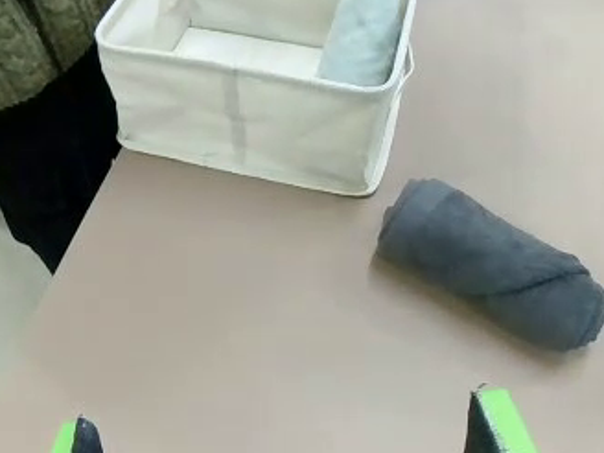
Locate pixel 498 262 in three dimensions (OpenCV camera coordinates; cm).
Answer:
(16.3, 2.9, 53.7)

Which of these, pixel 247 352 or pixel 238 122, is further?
pixel 238 122

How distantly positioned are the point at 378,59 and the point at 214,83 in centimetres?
16.2

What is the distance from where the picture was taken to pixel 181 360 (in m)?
0.547

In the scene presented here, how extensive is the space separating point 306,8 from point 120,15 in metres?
0.225

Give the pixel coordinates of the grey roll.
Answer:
[492, 262]

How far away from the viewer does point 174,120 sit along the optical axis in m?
0.628

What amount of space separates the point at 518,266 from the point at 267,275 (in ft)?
0.723

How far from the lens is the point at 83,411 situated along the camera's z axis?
513 mm

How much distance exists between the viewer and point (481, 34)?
0.820 metres

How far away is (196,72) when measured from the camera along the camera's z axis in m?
0.569

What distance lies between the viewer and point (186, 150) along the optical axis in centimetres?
65.8

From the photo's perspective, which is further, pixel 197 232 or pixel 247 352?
pixel 197 232

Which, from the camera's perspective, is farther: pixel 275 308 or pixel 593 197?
pixel 593 197

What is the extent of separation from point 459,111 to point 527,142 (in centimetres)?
8.4

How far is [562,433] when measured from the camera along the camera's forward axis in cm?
52.7

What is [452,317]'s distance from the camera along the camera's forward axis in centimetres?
58.6

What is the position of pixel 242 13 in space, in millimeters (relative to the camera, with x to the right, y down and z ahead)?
(-67, -253, 766)
